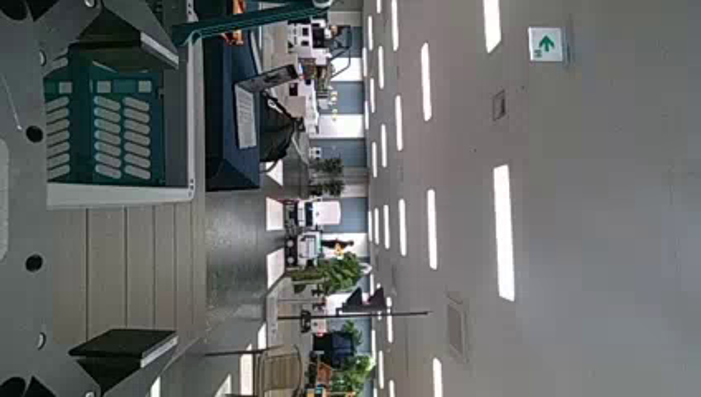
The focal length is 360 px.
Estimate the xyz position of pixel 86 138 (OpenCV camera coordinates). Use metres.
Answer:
(-0.255, -0.060, 0.340)

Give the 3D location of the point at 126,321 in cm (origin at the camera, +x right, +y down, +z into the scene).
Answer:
(-33.0, 17.8, 52.0)

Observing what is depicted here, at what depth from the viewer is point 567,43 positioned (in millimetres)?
2443

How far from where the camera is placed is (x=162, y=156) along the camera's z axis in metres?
0.362

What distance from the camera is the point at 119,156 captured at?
35.9cm

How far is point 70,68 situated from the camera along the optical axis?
334 mm

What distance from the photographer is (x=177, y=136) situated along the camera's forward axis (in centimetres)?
36.4

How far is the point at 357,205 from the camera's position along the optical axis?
969.7 centimetres

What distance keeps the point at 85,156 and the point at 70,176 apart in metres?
0.023

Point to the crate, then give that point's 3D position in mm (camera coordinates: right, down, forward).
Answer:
(103, 124), at (-245, -75, 350)

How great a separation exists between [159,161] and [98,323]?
10.36 inches

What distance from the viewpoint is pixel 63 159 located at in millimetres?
336

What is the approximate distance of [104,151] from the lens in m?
0.352
